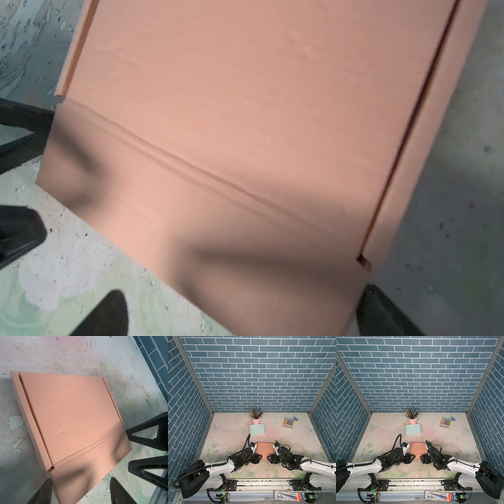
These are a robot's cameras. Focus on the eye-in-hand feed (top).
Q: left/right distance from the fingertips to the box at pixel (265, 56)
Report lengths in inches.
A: For the box at pixel (265, 56): 0.4 in to the right.
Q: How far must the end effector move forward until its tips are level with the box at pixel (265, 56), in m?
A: About 0.045 m along the axis.
